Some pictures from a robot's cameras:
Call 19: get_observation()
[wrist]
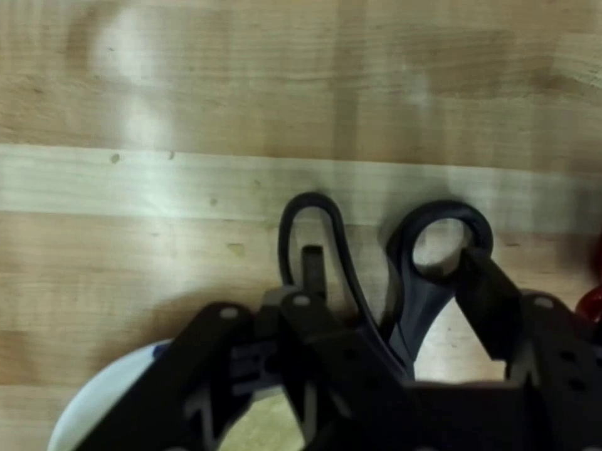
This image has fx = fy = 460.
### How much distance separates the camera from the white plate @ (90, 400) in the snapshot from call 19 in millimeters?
Around 180 mm

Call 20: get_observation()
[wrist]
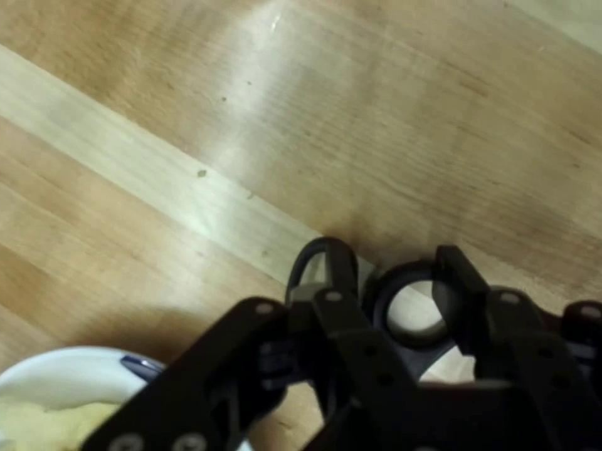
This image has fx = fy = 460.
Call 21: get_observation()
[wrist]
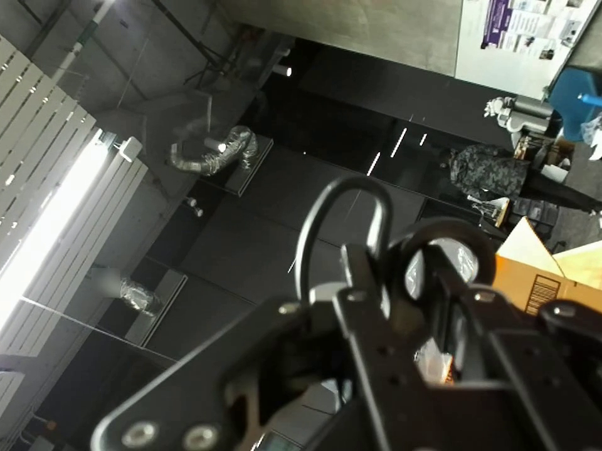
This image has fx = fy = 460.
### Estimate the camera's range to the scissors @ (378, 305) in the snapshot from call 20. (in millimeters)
Around 178 mm

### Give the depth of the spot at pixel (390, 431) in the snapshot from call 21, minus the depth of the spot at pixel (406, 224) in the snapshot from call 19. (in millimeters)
-115 mm

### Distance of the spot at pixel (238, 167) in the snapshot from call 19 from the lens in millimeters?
Around 186 mm

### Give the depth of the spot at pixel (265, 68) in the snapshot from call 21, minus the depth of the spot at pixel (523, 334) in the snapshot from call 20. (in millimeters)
5547 mm

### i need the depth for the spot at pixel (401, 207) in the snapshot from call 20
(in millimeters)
Around 179 mm

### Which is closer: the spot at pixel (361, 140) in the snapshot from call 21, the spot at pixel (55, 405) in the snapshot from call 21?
The spot at pixel (55, 405) in the snapshot from call 21

